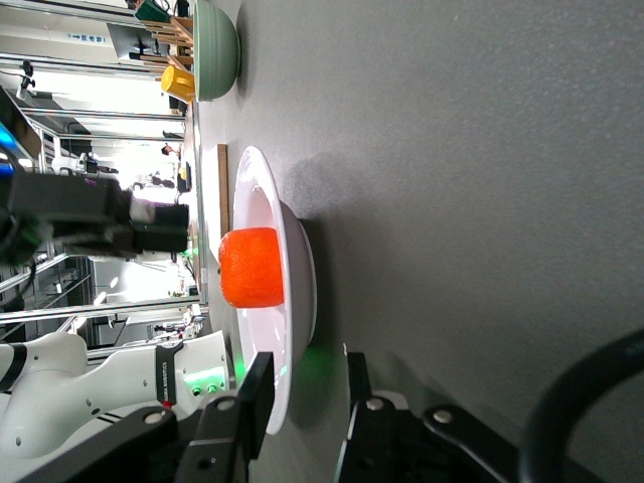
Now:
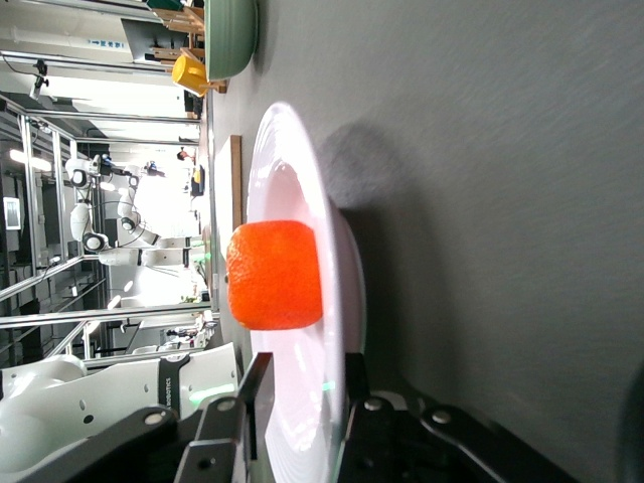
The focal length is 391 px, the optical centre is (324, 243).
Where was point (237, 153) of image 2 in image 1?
[224, 160]
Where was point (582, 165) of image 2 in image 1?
[401, 209]
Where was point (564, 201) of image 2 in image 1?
[396, 226]
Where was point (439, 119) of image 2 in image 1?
[350, 170]
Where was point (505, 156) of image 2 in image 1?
[377, 199]
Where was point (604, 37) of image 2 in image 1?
[405, 149]
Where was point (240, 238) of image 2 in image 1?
[229, 241]
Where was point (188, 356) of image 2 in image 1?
[182, 343]
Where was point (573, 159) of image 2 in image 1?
[398, 205]
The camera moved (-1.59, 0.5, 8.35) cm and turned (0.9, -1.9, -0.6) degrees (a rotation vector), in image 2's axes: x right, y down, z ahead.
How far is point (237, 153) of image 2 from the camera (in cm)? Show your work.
In image 1: (224, 160)
Lens distortion: small
Corrected for the turn = (224, 160) rotated by (-0.9, 1.9, 0.6) degrees = (239, 166)
Shift in y = 166 - 153 = 13 px
Pixels from centre = 166 - 243 = -77 px
Depth = (focal length * move down - pixels from centre * move ahead) / shift = (391 * 0.5 - (-77) * 8.35) / 13 = (195.5 - (-642.95)) / 13 = 838.45 / 13 = 64.5 cm
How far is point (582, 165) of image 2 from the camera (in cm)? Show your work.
In image 1: (401, 209)
Lens distortion: small
Corrected for the turn = (401, 209) rotated by (-0.9, 1.9, 0.6) degrees = (415, 216)
Shift in x = 415 - 582 = -167 px
Pixels from centre = 415 - 324 = 91 px
Depth = (focal length * move right - pixels from centre * move ahead) / shift = (391 * (-1.59) - 91 * 8.35) / (-167) = (-621.69 - 759.85) / (-167) = -1381.54 / (-167) = 8.3 cm
